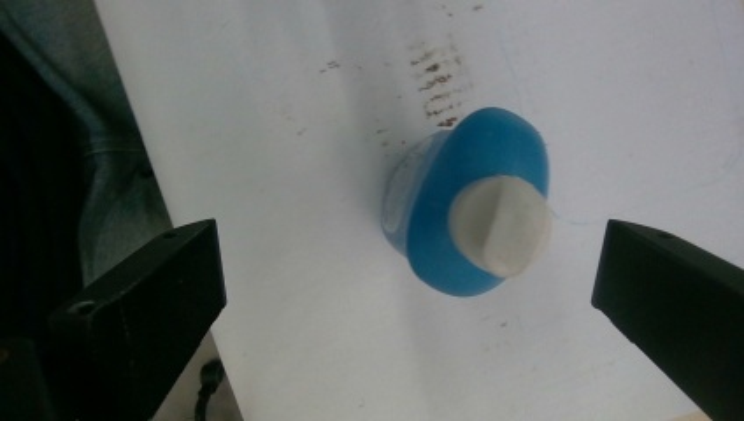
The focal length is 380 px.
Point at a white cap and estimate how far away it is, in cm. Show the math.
Position in the image: (499, 214)
Edge pixels: (465, 187), (534, 257)
Apparent span = √((534 − 465)² + (257 − 187)²) = 98 px
Physical span ≈ 3.1 cm
Depth = focal length × physical span ÷ apparent span = 380 × 3.1 ÷ 98 = 12.0 cm
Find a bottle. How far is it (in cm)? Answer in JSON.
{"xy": [465, 214], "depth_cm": 12.4}
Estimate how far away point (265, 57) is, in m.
0.302
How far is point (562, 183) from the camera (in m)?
0.321
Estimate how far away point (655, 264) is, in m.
0.079
